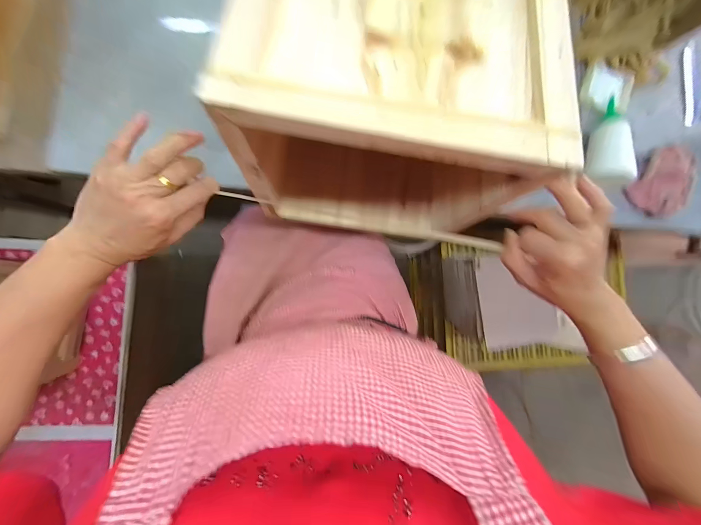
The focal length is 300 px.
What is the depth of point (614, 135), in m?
0.447
